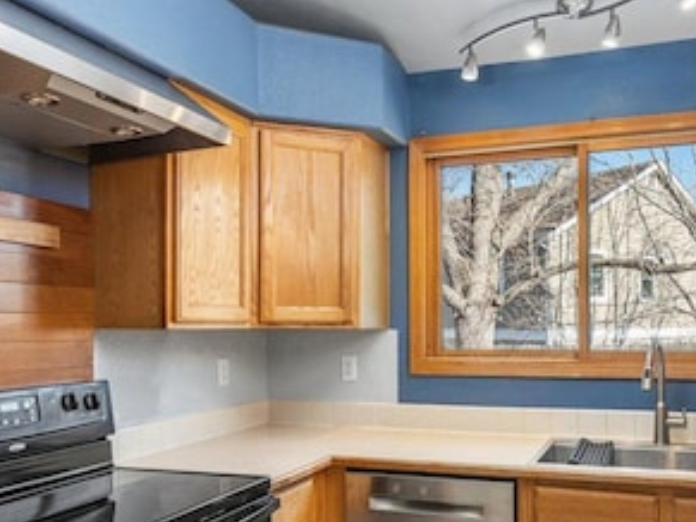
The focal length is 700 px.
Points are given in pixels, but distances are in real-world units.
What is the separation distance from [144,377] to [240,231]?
2.01ft

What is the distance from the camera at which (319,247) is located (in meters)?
2.71

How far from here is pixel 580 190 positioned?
283 centimetres

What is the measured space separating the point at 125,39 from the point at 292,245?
0.93 metres

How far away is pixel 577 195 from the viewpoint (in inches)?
112

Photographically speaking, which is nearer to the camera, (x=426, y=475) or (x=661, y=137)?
(x=426, y=475)

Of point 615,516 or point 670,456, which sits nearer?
point 615,516

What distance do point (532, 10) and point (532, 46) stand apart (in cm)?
14

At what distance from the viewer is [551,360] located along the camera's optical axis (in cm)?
277

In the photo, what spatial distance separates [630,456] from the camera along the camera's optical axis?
7.75 ft

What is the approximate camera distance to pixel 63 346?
7.22 feet

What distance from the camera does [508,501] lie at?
212 cm

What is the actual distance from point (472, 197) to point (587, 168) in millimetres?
497

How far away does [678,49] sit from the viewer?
2.68 m

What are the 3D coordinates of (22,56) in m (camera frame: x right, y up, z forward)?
(-0.63, 0.39, 1.49)

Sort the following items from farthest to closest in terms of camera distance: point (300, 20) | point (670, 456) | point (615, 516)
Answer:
1. point (300, 20)
2. point (670, 456)
3. point (615, 516)

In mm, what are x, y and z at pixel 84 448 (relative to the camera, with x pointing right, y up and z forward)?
(-783, -573, 2125)

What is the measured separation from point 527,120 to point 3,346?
2.08 meters

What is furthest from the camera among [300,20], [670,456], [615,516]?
[300,20]

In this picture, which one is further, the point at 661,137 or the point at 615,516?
the point at 661,137

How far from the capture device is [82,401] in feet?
7.11

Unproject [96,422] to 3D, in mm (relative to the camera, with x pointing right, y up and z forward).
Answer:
(-765, -507, 2185)

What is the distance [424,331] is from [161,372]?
3.58 feet
